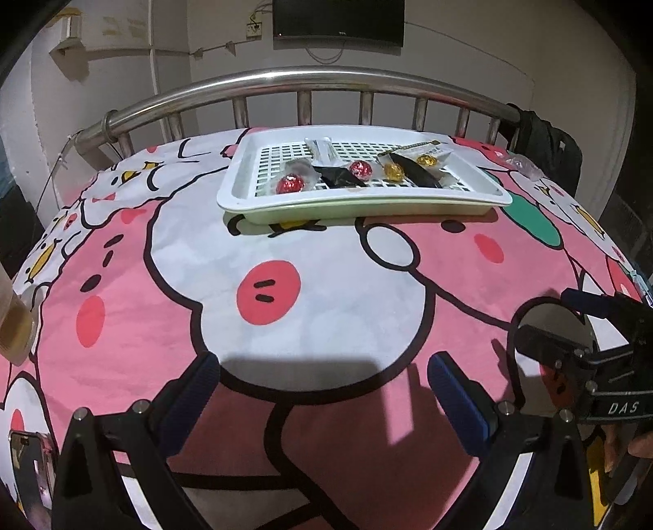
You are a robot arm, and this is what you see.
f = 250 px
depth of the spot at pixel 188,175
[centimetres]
29.8 centimetres.
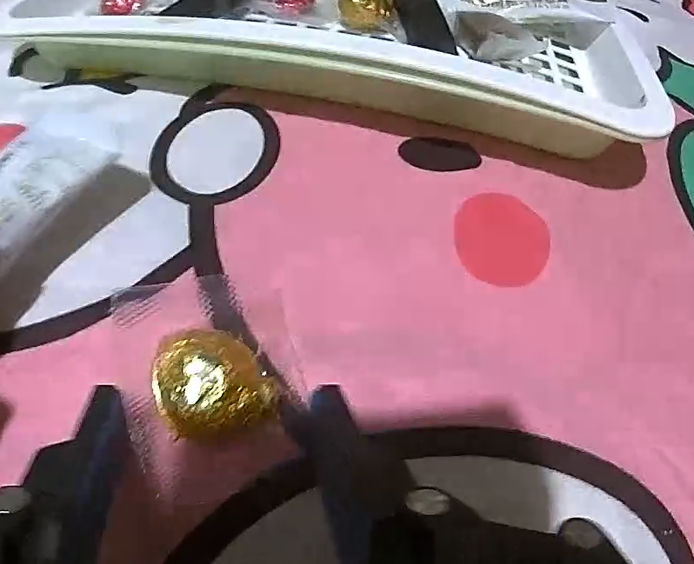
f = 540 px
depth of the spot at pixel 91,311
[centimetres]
14.1 centimetres.
